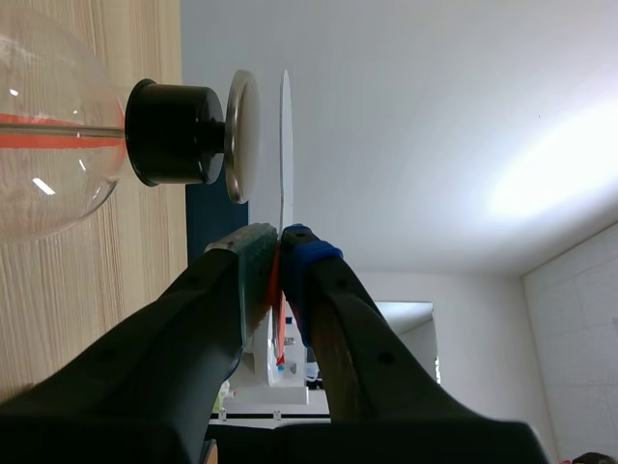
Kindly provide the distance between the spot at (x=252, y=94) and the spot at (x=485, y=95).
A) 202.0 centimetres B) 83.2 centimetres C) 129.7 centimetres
C
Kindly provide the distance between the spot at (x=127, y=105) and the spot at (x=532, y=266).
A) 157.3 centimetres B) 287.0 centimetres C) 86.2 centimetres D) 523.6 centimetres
B
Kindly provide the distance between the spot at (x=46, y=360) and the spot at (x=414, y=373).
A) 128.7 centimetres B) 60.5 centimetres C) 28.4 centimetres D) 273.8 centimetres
C
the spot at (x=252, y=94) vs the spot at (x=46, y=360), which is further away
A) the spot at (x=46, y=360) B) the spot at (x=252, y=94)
A
